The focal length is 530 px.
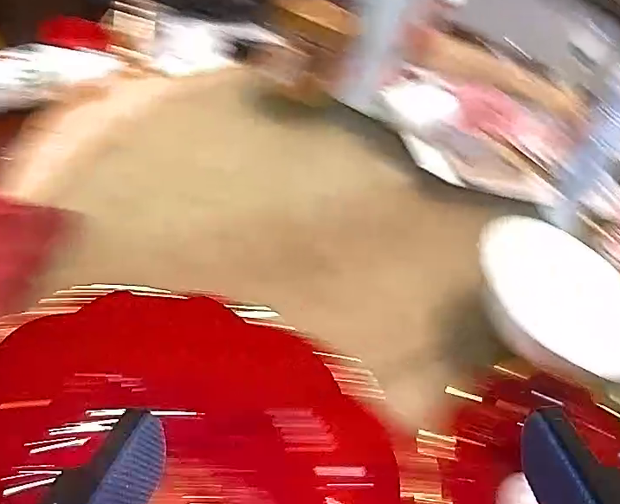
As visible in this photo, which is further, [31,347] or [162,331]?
[162,331]

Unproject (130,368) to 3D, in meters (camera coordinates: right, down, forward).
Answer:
(-0.079, 0.050, 0.221)

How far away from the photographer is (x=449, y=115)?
0.478 metres

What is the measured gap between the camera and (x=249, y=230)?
39.0 centimetres

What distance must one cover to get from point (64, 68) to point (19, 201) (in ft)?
0.450

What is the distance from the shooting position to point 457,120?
1.690ft

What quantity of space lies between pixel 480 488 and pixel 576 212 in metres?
0.298

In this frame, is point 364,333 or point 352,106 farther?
point 352,106

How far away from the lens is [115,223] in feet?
1.170

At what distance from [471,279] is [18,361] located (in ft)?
1.118

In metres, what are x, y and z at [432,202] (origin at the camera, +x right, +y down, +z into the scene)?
(0.112, -0.046, 0.481)

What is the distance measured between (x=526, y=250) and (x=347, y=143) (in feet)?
0.708

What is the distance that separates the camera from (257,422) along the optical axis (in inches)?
9.08

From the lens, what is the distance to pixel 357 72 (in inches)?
19.02

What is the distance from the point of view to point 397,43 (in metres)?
0.451

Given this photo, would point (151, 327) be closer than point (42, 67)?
Yes

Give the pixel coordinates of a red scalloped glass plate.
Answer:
(229, 394)

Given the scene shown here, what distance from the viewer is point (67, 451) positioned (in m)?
0.195
